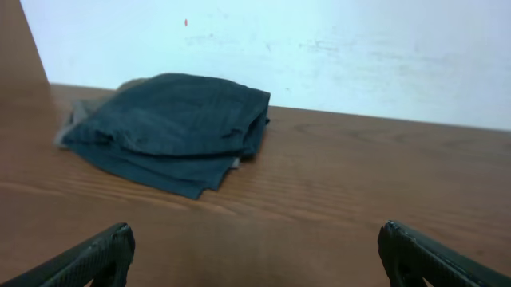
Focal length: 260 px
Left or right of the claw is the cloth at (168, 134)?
left
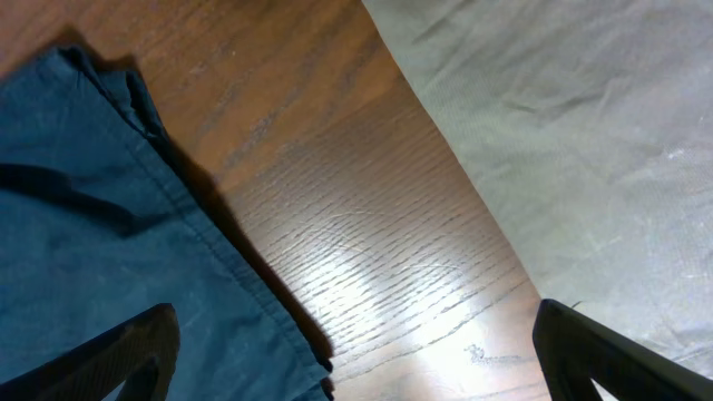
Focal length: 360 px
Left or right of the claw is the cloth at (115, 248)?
left
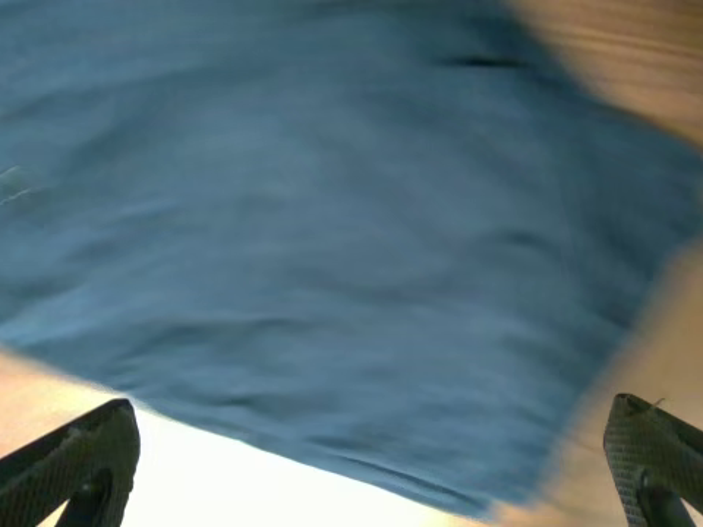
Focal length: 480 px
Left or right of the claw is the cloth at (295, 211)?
left
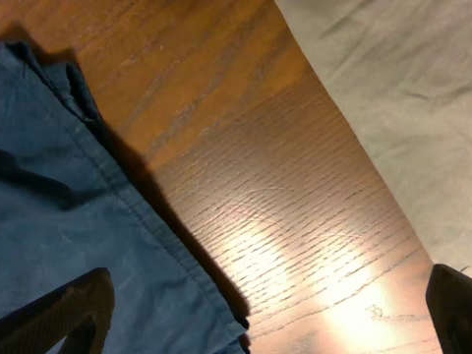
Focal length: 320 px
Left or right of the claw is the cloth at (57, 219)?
left
